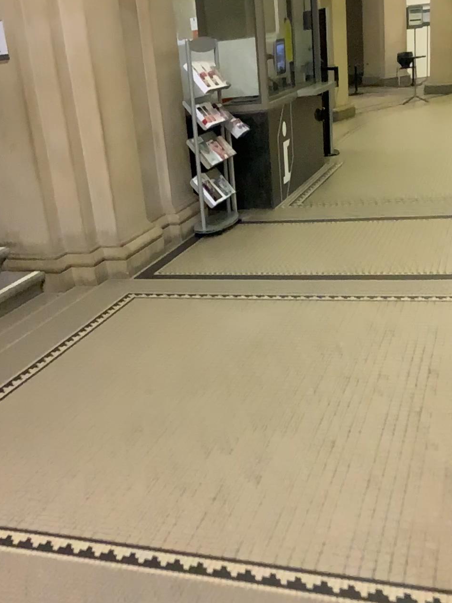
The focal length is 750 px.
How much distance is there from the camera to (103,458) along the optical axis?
3076mm

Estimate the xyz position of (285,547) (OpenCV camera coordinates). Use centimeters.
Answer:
(19, 80, 242)

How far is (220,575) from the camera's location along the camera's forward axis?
2.33 m

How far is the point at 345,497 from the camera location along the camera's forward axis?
2.66 metres

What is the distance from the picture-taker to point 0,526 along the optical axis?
267 centimetres

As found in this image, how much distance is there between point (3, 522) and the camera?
2692 mm

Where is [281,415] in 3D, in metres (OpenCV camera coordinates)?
(0.24, 0.50, 3.30)

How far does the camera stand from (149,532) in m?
2.57

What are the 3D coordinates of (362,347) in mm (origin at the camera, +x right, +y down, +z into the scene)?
(713, 241, 3936)

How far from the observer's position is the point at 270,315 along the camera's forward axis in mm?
4519

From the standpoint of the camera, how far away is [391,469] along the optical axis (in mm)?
2805

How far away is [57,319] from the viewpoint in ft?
15.6
